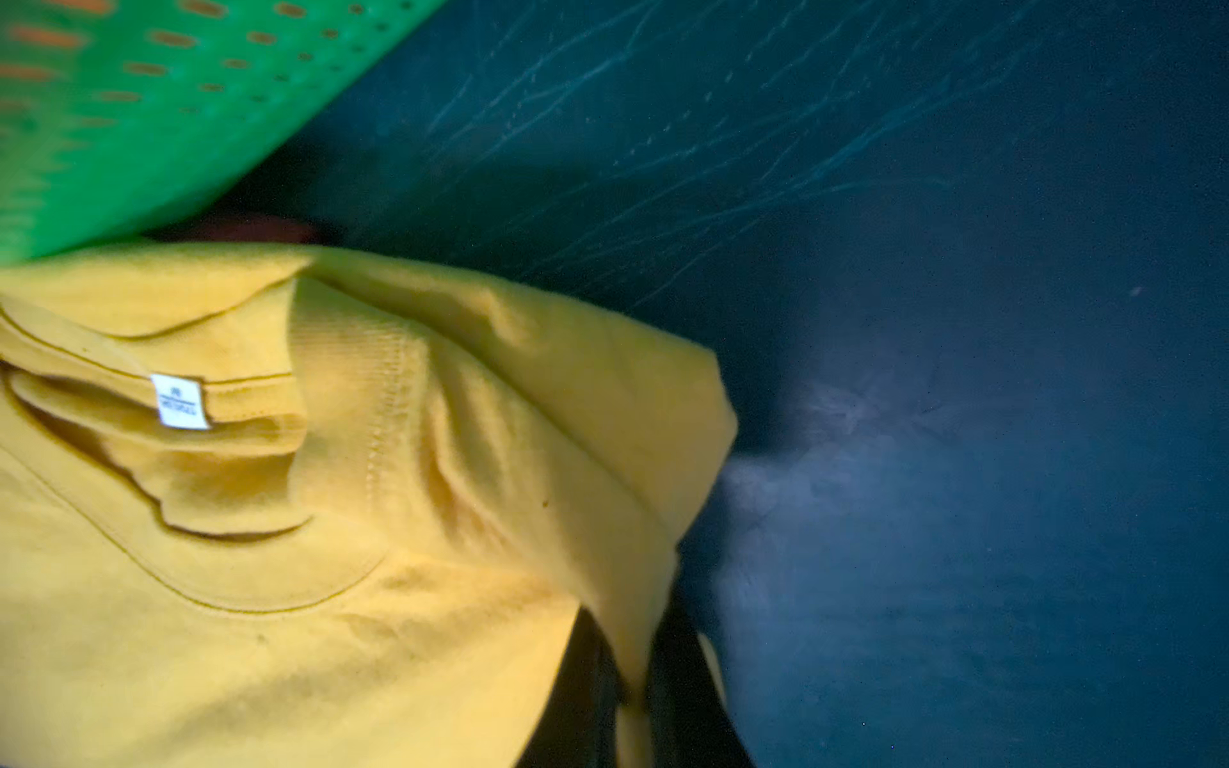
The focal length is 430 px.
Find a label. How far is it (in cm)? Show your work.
Location: (181, 406)
Opposite edges: (174, 377), (186, 429)
Span in the image = sqrt((186 - 174)^2 + (429 - 377)^2) = 53 px
Real span ≈ 1.6 cm
Distance = focal length * real span / span in the image = 430 * 1.6 / 53 = 13.0 cm
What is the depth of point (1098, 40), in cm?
8.1
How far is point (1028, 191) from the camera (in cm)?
8.9
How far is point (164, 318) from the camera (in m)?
0.119
